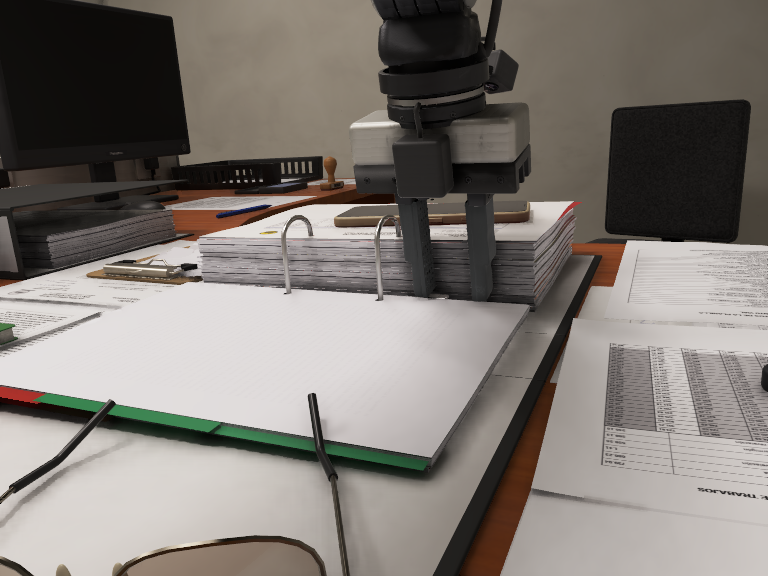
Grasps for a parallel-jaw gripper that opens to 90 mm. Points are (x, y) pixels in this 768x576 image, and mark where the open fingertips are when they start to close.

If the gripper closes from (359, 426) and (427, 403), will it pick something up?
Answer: No

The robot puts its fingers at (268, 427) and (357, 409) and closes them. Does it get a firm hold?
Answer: Yes

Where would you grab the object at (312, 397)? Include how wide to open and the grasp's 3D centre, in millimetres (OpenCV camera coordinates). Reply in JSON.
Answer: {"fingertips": [[285, 428], [345, 419]], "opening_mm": 27, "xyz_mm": [-31, 61, 287]}

